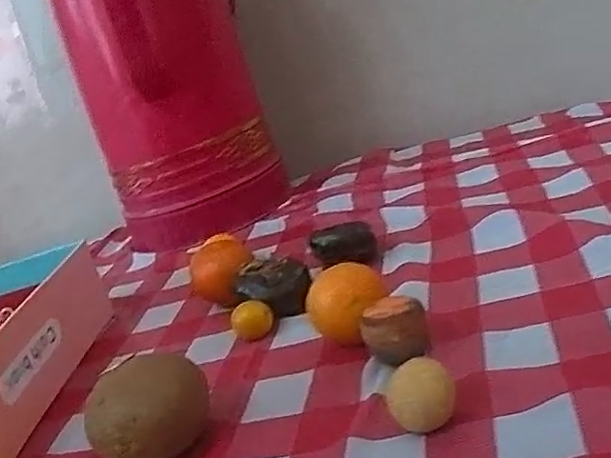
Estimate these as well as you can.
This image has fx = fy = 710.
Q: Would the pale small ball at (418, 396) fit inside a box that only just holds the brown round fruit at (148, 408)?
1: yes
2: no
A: 1
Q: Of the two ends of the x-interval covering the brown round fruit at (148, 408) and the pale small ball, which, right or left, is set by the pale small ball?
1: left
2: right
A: 2
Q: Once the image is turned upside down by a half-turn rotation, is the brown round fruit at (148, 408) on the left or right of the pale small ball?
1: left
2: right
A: 2
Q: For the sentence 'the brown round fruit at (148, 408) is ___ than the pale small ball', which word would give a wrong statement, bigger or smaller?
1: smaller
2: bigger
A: 1
